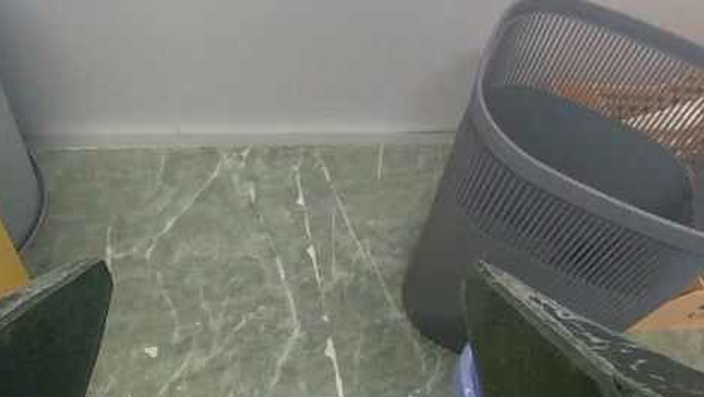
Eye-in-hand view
The distance between the camera and the point at (441, 160) comes out to 87.1 cm.
From the point at (441, 160) to the point at (517, 341) it is 76.7 cm.
By my estimate, the point at (496, 138) is 49.5 cm from the camera.
The segment joining the point at (398, 138) and the point at (496, 138) has a length of 39.1 cm.
The estimated depth of the point at (398, 138) from the camera is 88.1 cm.
Of the point at (404, 299) and the point at (517, 341), the one in front from the camera's view is the point at (517, 341).
A string stretched from the point at (229, 163) to the point at (73, 82) would measure 20.2 cm.
